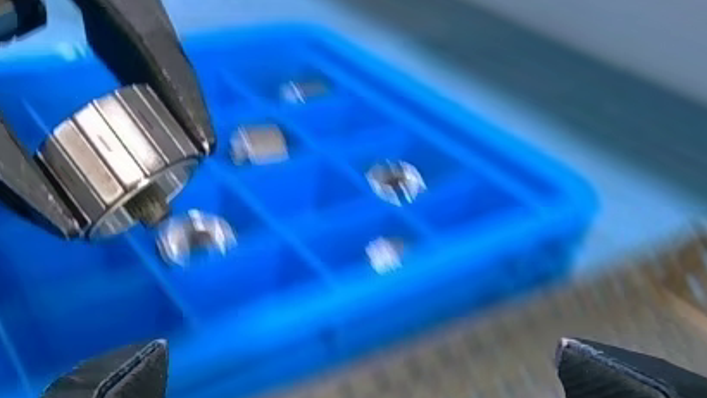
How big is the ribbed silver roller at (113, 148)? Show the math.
Physical span ≈ 3.1 cm
Endpoints: (86, 107), (161, 219)
Apparent span = sqrt((161 - 86)^2 + (219 - 107)^2) = 135 px
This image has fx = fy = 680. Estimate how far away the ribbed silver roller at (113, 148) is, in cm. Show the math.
Distance = focal length * physical span / apparent span = 680 * 3.1 / 135 = 15.6 cm
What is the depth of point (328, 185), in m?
0.328
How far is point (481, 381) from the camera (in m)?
0.264
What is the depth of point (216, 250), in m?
0.265
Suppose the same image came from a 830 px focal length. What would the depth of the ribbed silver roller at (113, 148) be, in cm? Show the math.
Distance = focal length * physical span / apparent span = 830 * 3.1 / 135 = 19.1 cm
